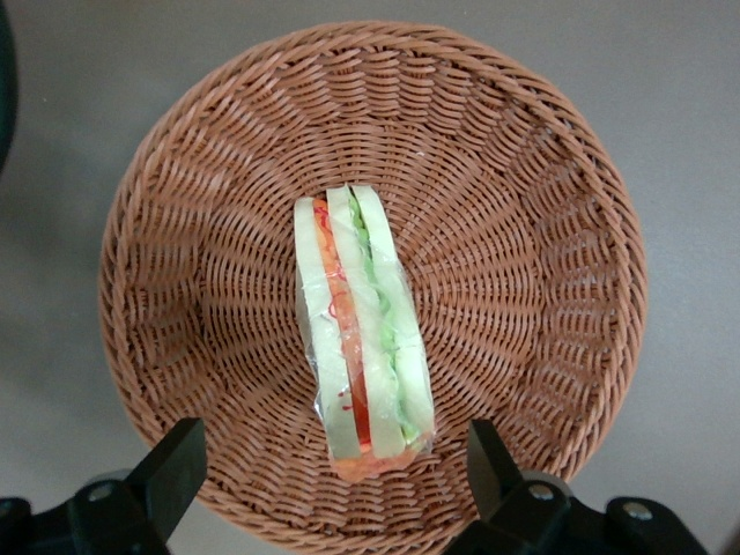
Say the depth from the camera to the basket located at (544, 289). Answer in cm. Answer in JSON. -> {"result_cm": 27.5}
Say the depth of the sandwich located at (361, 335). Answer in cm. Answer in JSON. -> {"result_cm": 19.5}
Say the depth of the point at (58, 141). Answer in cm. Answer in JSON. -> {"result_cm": 28.7}
